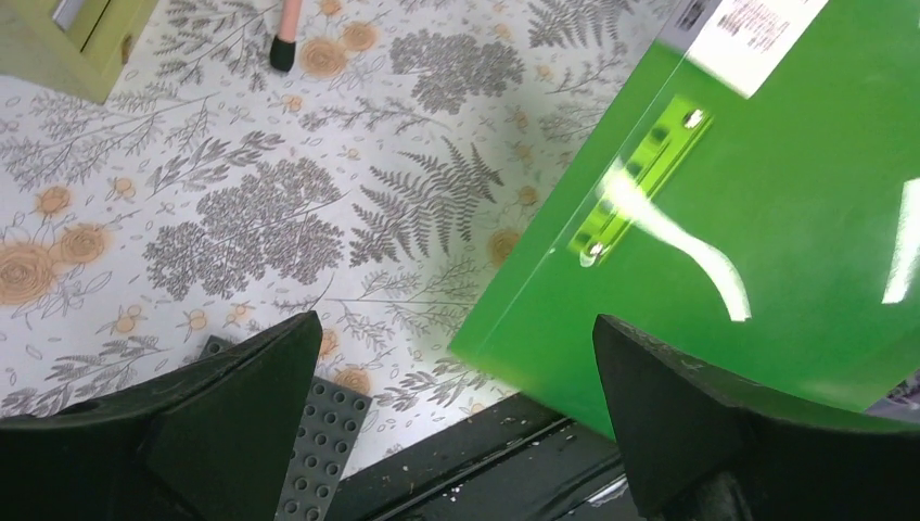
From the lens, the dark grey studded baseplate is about 35cm away.
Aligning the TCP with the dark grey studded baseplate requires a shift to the left.
